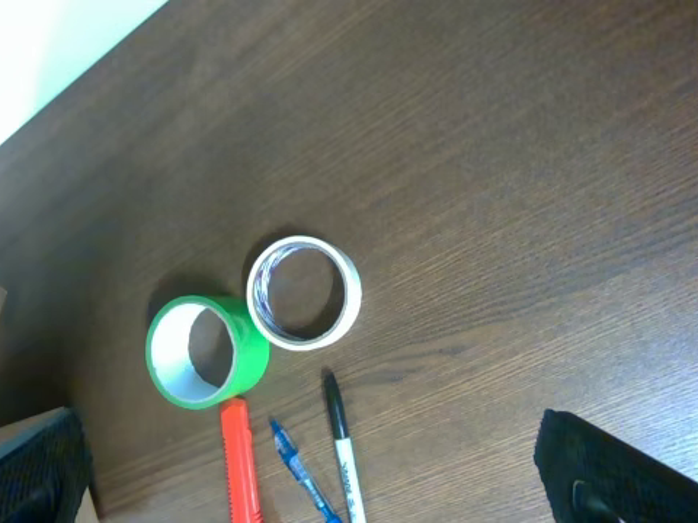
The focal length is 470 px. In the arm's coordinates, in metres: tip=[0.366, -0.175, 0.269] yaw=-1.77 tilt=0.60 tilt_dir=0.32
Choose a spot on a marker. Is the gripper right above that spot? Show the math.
Marker: at (332, 392)
Going straight down, the gripper lands at: (439, 336)
Offset right in the image ~ -0.084 m
Offset up in the image ~ -0.045 m
Image right, in the arm's axes = (cos(yaw), sin(yaw)) = (cos(-1.77), sin(-1.77)) = (-0.198, -0.980)
Image up, in the arm's axes = (-sin(yaw), cos(yaw)) = (0.980, -0.198)
Move = offset right * image right + offset up * image up = -0.084 * (-0.198, -0.980) + (-0.045) * (0.980, -0.198) = (-0.027, 0.091) m
New position = tip + move = (0.366, -0.175) + (-0.027, 0.091) = (0.339, -0.084) m
Distance to move = sqrt((-0.027)**2 + 0.091**2) = 0.095 m
Lined up (within 0.02 m)? 0.095 >= 0.02, so no
